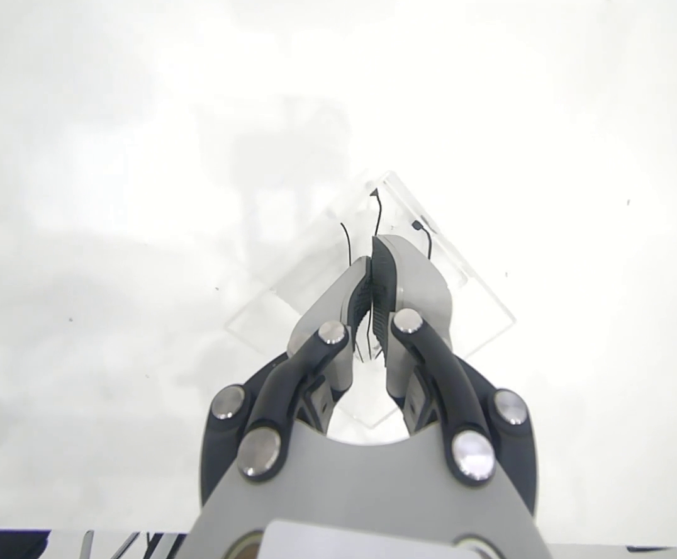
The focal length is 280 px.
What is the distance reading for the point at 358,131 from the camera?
0.413 feet

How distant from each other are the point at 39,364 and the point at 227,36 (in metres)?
0.20

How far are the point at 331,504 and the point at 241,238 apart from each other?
0.12 m

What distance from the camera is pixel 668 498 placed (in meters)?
0.27

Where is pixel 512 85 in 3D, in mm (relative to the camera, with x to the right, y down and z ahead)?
(82, -91, 115)

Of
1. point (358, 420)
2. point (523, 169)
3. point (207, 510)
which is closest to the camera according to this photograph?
point (207, 510)

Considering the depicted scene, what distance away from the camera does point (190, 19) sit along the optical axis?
4.32 inches

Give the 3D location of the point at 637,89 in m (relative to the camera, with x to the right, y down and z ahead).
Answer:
(0.147, -0.093, 0.114)

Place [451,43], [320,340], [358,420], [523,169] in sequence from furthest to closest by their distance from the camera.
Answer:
[358,420], [523,169], [451,43], [320,340]

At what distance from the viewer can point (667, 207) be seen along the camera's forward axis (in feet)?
0.46

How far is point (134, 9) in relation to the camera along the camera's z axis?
0.11 metres

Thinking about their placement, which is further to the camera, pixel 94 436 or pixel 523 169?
pixel 94 436

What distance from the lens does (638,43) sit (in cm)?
10.6

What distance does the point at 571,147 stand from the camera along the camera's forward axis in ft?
0.41

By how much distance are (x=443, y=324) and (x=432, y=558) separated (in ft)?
0.18

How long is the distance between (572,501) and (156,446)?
0.36 m

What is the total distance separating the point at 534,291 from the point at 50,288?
27.0 cm

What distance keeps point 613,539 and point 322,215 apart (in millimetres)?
466

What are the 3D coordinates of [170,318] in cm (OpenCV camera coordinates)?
(-9.3, 2.0, 17.1)

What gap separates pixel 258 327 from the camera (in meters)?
0.17

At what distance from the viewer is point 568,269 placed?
0.515 feet

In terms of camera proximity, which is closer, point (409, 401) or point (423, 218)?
point (409, 401)

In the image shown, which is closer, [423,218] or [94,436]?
[423,218]
